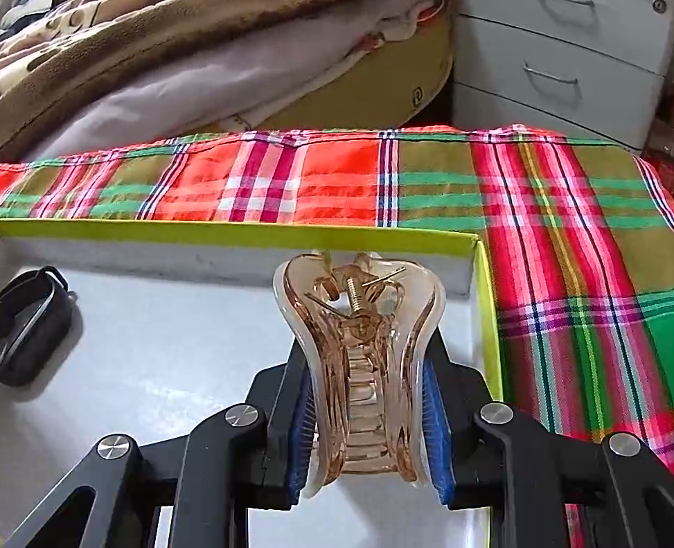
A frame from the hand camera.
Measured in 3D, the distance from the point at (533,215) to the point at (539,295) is 0.048 meters.
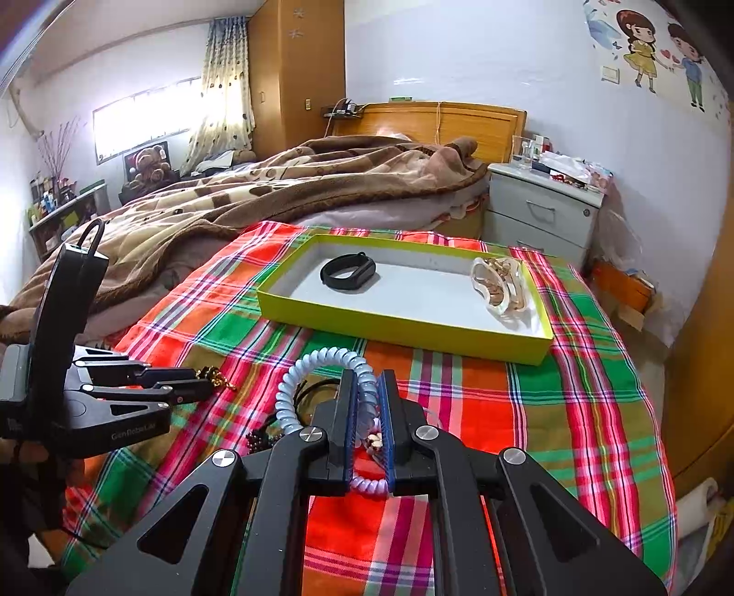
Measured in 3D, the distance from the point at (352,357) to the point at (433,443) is 0.069 meters.
